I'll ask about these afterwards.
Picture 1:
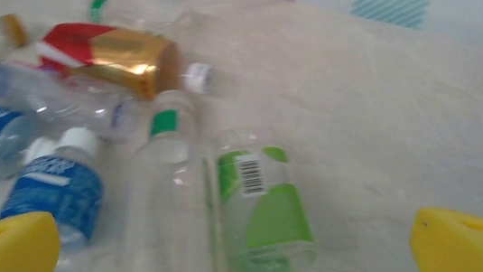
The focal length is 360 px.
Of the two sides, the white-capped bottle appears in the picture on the left.
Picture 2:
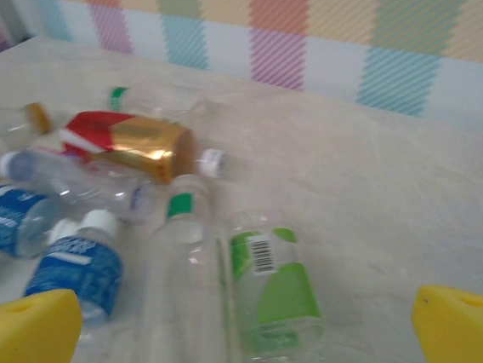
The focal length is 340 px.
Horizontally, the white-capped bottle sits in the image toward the left.
